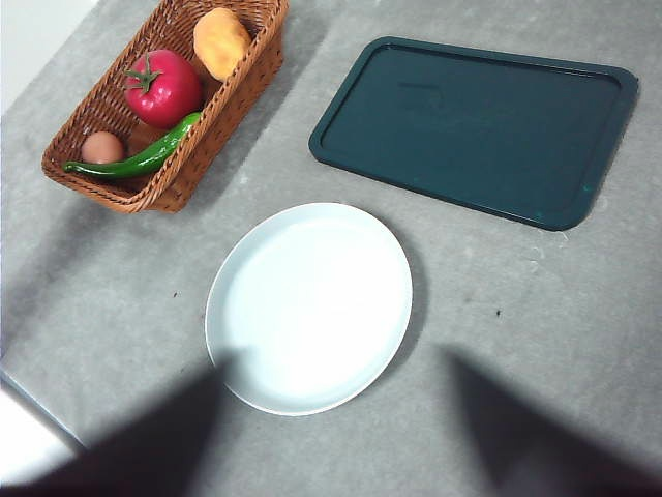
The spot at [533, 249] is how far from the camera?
~0.371 meters
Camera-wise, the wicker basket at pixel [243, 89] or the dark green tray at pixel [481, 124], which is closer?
The dark green tray
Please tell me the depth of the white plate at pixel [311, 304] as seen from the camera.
~0.406 meters
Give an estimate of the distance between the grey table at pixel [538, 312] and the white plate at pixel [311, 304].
~0.181 meters
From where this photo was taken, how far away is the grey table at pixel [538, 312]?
~0.349 meters
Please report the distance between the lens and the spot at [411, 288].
~0.374 meters
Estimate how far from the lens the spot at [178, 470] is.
~0.081 meters
